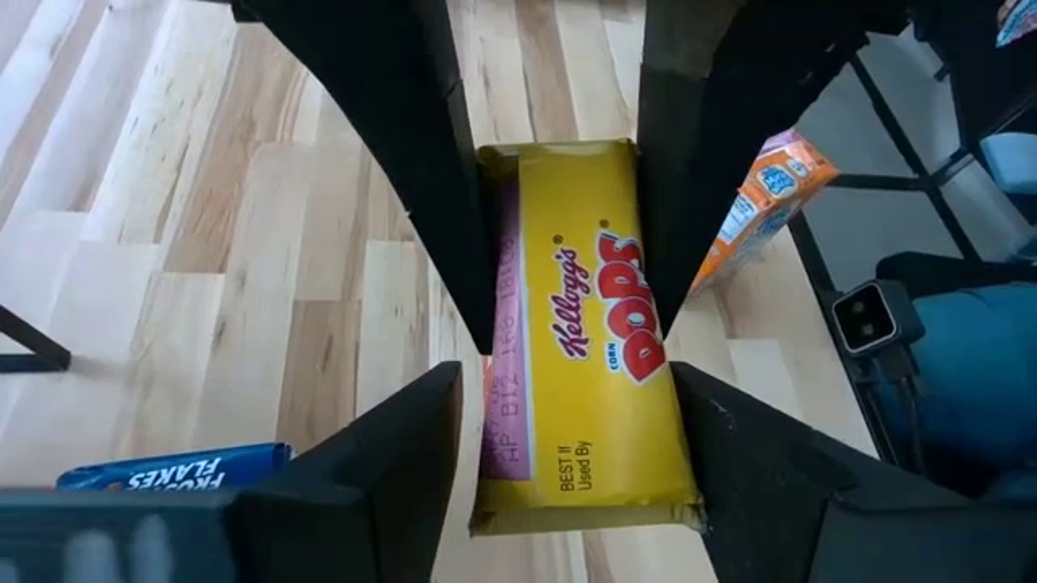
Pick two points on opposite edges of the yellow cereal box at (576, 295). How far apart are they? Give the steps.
Physical size ~ 6.7 cm
Edges: (570, 144), (586, 528)
Size in the image = sqrt((586 - 570)**2 + (528 - 144)**2) = 384 px
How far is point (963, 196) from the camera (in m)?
2.027
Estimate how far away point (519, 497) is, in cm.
8.0
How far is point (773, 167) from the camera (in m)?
0.312
